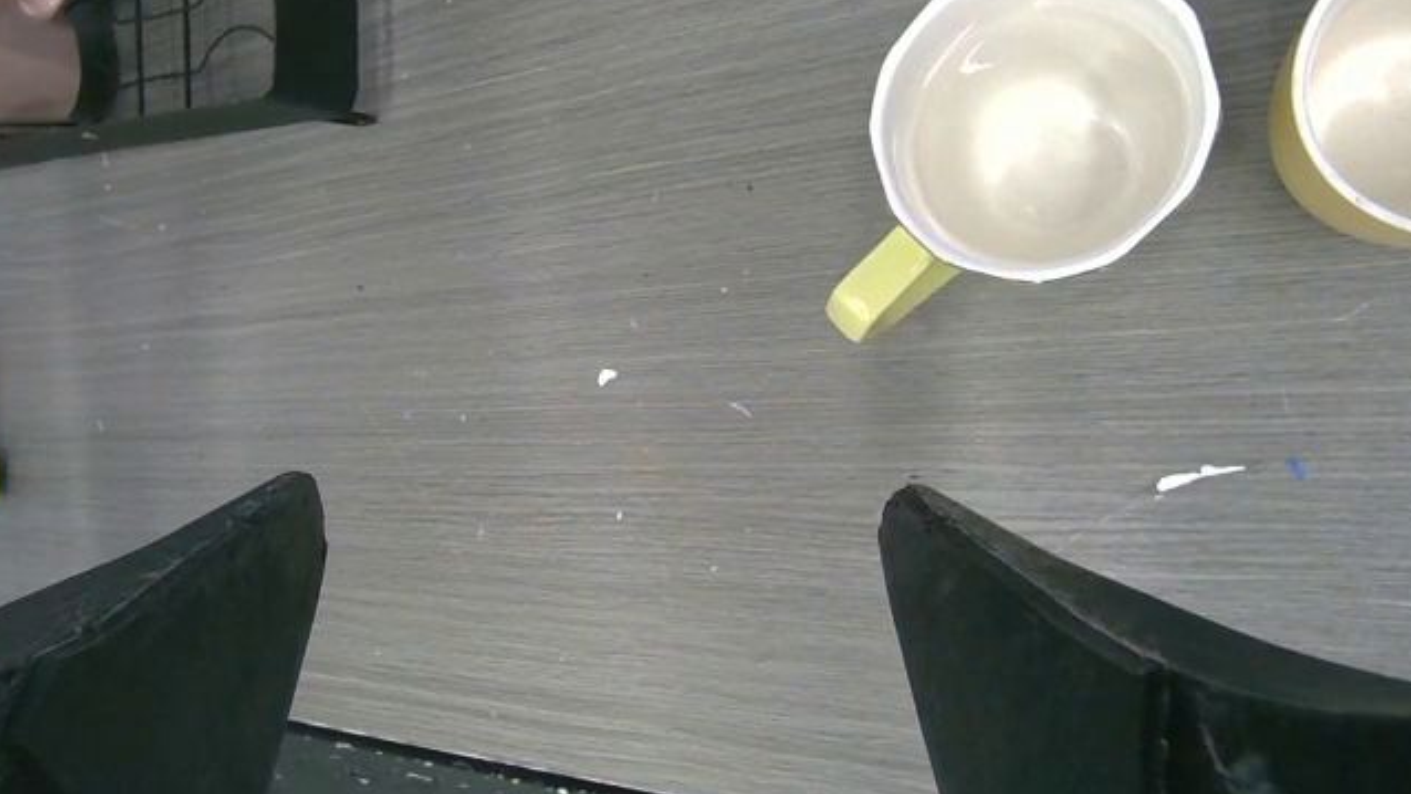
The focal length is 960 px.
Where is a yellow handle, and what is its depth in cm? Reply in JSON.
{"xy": [894, 279], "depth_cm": 27.4}
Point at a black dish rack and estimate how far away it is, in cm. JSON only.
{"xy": [222, 18], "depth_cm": 50.8}
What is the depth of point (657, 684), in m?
0.432
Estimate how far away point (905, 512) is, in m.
0.138
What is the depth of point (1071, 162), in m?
0.333
